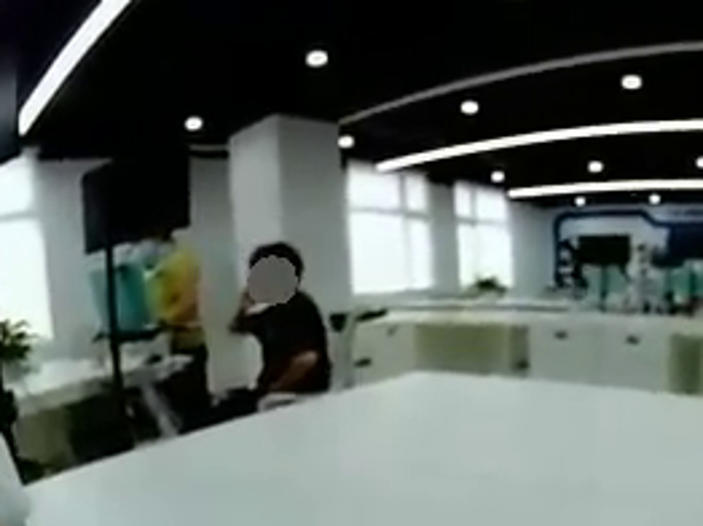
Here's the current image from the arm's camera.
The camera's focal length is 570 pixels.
Operator: Checking: how far is the point at (470,194) from my camera right now?
[A] 12.10 m [B] 23.71 m [C] 6.18 m [D] 3.15 m
Robot: C
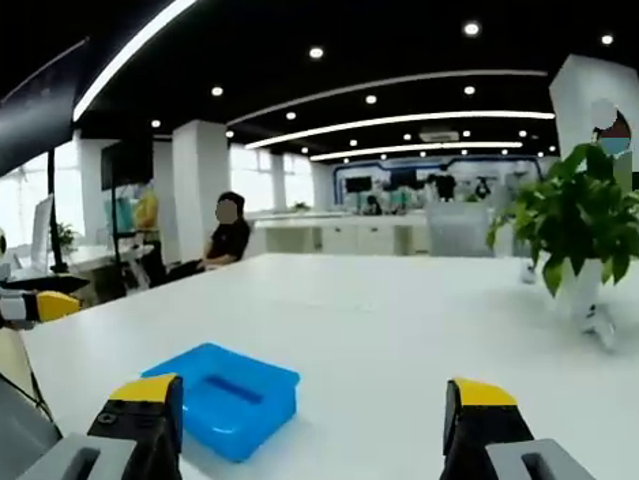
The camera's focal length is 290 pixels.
Operator: Checking: how far is the point at (341,477) from my camera right now?
[A] 0.19 m [B] 0.10 m
Robot: A
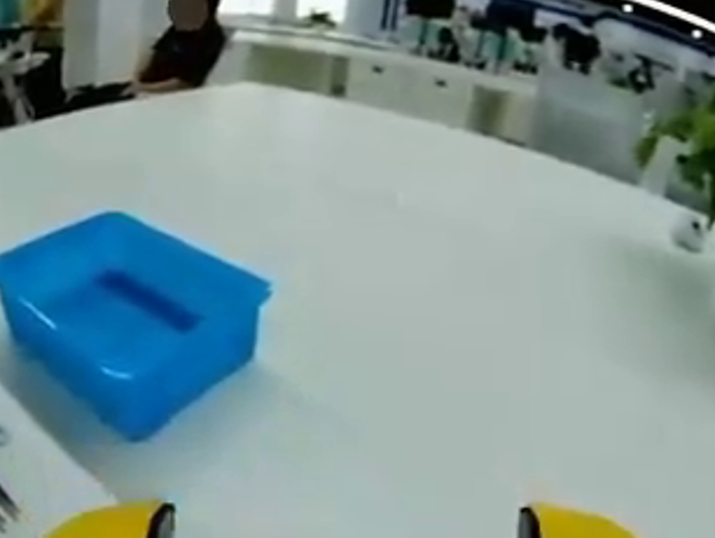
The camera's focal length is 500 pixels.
Operator: Checking: how far is the point at (52,258) from my camera right now?
[A] 0.31 m [B] 0.54 m [C] 0.93 m
Robot: A
